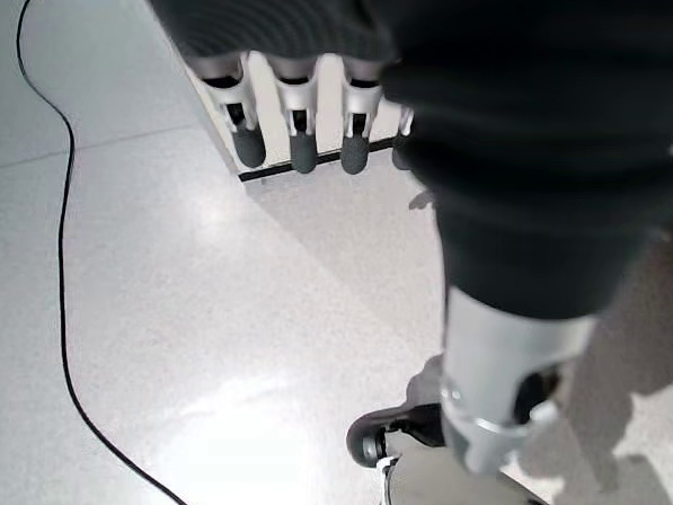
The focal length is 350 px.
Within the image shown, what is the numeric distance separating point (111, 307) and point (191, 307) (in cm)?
13.0

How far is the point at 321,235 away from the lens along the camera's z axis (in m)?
0.537

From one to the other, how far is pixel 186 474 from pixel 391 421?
27.5 cm

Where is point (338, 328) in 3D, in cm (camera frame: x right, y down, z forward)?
(0.3, 10.8, 47.8)

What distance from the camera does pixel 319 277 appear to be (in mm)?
510

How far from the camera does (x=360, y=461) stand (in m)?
0.404

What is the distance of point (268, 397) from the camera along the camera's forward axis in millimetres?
448

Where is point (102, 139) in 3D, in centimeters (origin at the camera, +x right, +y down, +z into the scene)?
(-42.6, -20.3, 64.5)

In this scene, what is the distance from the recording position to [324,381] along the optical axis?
0.450 metres

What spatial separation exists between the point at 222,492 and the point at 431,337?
1.099ft

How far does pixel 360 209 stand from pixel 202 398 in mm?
360

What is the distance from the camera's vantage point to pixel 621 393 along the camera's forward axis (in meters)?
0.434

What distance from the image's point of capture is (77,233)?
57.3cm

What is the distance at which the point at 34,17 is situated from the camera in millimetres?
800

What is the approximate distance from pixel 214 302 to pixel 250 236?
11.7 cm

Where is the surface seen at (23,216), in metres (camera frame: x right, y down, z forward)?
(-0.532, -0.059, 0.587)

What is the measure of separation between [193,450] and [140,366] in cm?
14.4

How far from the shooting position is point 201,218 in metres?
0.564
